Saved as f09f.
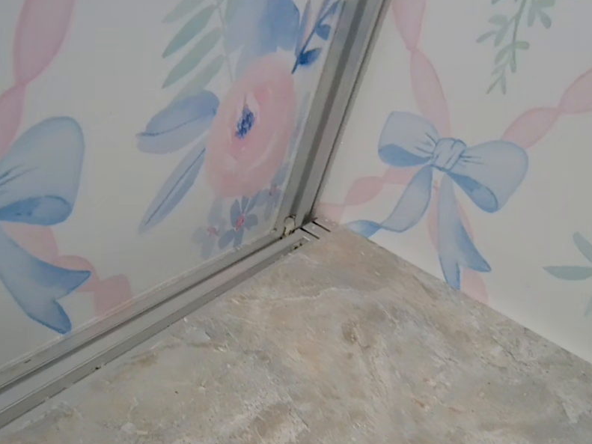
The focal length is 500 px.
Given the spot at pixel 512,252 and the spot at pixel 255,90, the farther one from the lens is the spot at pixel 512,252.
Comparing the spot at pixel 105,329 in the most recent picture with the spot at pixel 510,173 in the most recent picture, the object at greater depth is the spot at pixel 510,173 in the most recent picture.
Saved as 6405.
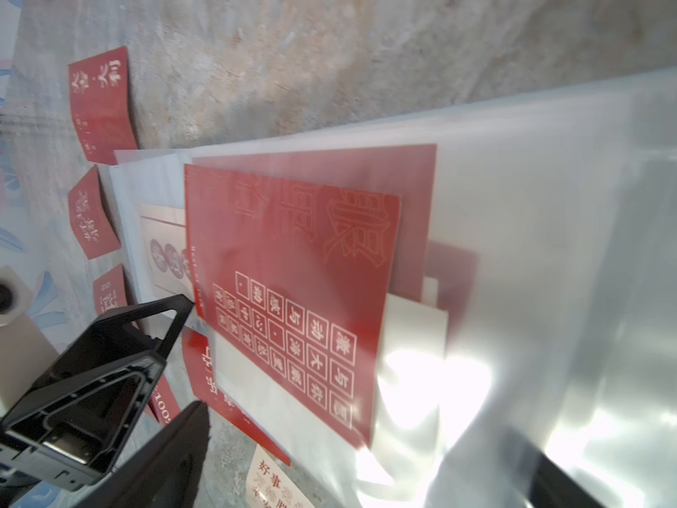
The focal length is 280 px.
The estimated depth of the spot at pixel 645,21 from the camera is 0.078 metres.
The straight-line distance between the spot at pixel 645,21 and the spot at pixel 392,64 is 0.077 metres.
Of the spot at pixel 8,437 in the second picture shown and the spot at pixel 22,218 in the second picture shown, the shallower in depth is the spot at pixel 8,437 in the second picture shown.
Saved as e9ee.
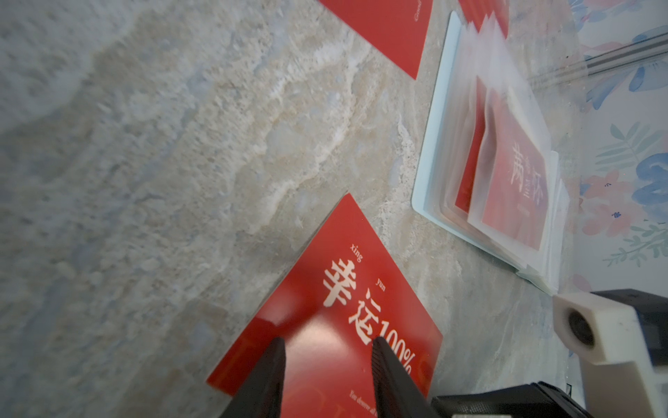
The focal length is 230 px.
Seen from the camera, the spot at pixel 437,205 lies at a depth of 0.153 metres.
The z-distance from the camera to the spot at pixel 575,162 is 0.494 metres.
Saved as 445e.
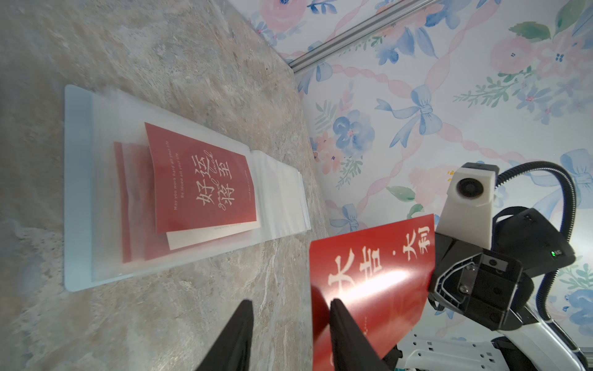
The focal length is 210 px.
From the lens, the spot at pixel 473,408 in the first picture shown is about 0.349 metres away.
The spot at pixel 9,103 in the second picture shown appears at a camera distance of 0.497 metres.
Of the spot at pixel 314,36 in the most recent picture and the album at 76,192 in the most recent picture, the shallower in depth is the album at 76,192 in the most recent picture.
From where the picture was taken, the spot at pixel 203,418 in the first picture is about 0.259 metres away.
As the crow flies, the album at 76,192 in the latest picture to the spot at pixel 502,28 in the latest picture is 0.921 metres.
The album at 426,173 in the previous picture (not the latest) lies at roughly 0.158 metres from the camera.
